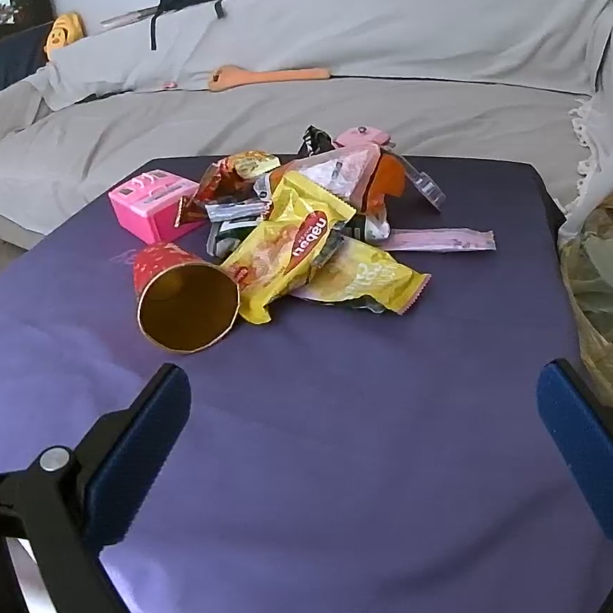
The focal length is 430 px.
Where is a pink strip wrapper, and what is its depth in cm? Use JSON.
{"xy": [441, 241], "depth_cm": 36.2}
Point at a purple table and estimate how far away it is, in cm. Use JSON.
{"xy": [337, 436], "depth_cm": 22.5}
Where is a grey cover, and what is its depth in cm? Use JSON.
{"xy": [366, 95], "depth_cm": 89.5}
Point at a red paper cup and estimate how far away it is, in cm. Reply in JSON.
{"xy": [185, 301], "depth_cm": 29.9}
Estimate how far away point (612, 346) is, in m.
0.322
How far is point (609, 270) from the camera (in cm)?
32.0
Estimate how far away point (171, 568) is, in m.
0.156
